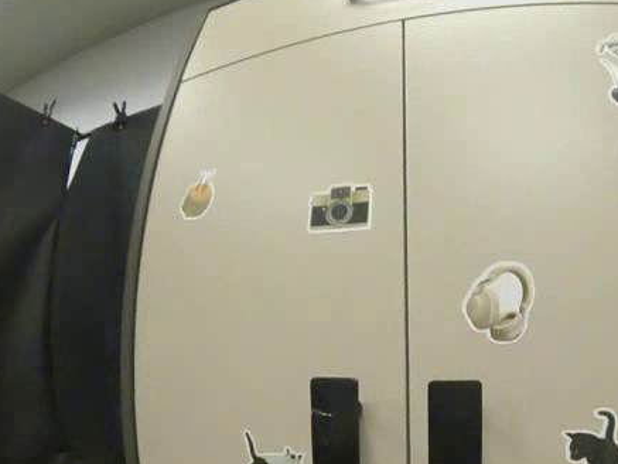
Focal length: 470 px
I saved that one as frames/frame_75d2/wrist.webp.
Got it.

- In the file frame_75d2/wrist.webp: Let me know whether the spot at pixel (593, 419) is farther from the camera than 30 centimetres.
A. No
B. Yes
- A.
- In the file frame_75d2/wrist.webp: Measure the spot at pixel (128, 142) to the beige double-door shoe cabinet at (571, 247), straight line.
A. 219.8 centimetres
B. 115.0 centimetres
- B.
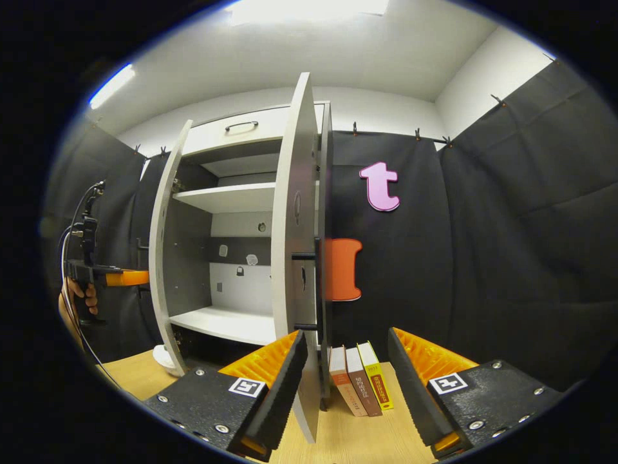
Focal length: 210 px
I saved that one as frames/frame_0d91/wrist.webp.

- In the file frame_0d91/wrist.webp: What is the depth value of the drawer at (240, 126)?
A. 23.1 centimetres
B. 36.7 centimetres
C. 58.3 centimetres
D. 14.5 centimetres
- C.
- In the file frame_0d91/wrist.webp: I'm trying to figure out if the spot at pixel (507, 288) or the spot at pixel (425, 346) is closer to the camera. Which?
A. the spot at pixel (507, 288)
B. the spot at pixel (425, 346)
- B.
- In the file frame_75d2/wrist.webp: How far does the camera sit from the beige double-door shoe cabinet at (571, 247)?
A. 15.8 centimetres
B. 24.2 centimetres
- B.
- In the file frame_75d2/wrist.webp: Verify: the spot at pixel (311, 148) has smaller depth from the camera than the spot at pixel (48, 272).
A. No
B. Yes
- B.
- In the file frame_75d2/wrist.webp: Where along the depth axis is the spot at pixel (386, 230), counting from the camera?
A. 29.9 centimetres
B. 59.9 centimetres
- A.
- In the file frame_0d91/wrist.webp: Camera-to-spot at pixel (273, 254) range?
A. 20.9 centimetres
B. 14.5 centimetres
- A.
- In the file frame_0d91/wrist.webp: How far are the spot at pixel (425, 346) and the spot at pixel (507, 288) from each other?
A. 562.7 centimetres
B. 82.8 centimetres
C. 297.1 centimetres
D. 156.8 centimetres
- B.
